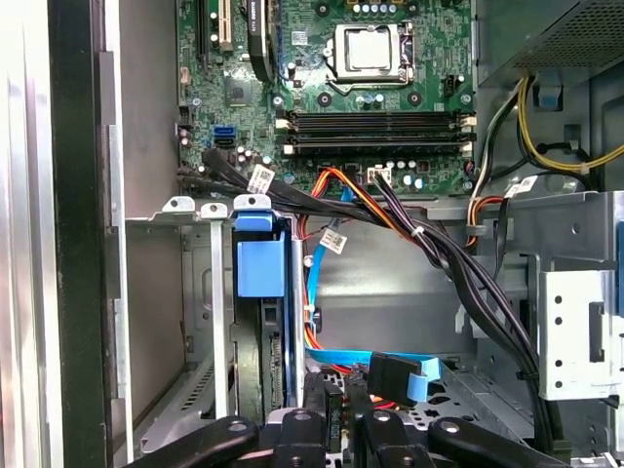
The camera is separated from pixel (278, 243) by 182 mm.
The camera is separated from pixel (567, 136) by 335 mm.
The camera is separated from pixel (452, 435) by 101 mm.
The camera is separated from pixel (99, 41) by 165 mm.
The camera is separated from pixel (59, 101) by 159 mm.
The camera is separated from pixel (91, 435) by 164 mm.
